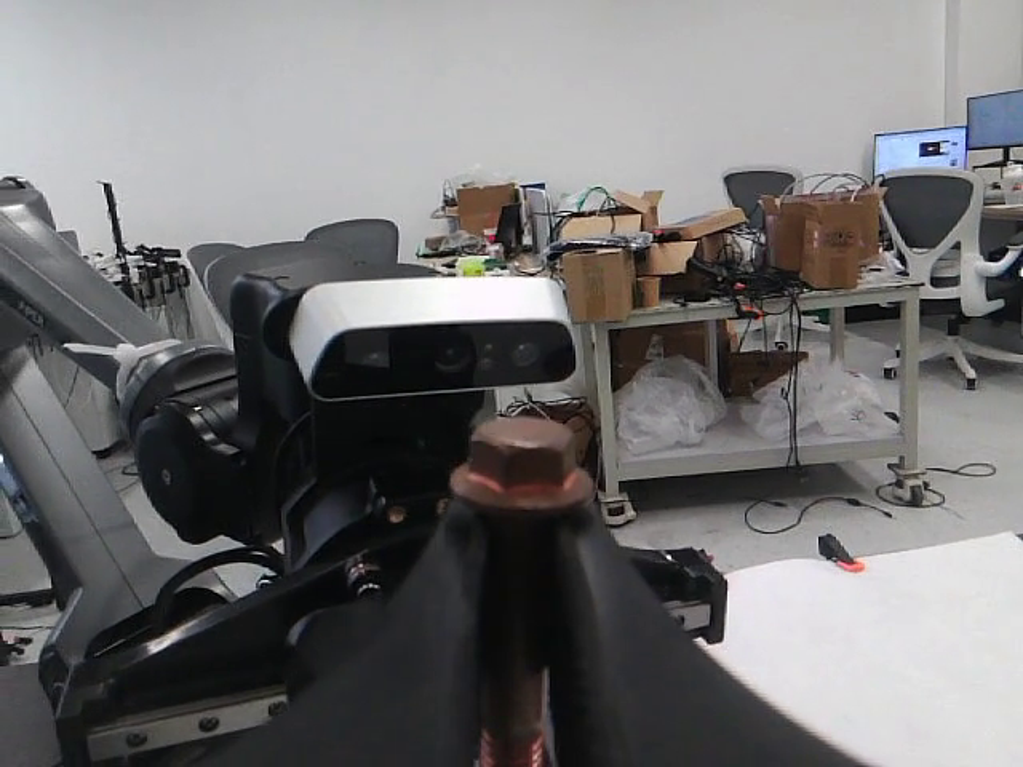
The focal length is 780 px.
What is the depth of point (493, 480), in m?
0.104
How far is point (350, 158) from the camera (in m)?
3.479
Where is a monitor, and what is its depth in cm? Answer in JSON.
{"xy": [939, 147], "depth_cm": 370.4}
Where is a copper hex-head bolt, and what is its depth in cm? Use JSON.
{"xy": [520, 470], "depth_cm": 10.3}
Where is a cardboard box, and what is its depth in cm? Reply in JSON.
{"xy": [598, 275], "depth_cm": 208.5}
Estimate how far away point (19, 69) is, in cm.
325.3
